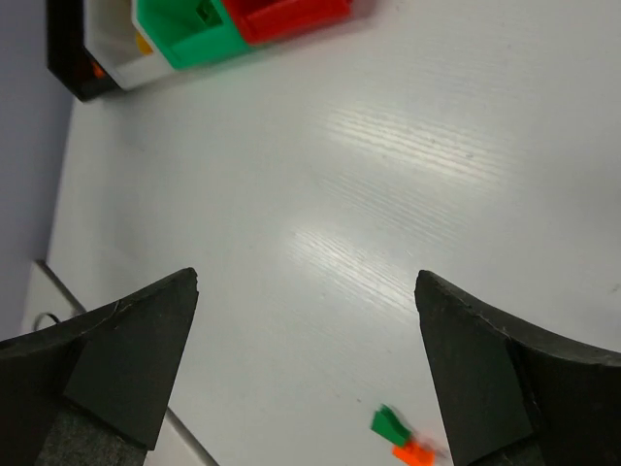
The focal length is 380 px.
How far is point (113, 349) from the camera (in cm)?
9.0
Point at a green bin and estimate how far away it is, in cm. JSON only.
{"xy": [199, 41], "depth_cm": 41.3}
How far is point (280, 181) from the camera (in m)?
0.410
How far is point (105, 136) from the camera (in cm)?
61.8
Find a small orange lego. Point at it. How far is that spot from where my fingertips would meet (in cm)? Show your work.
Where the fingertips would meet: pixel (304, 278), depth ≈ 14.9 cm
Small orange lego: pixel (414, 450), depth ≈ 31.9 cm
Forward = object depth - fingertip depth = 31.9 - 14.9 = 17.0 cm
Right of the fingertips ≈ 8.7 cm
Down from the fingertips ≈ 16.7 cm
Distance = √(forward² + right² + down²) = √(17.0² + 8.7² + 16.7²) = 25.4 cm
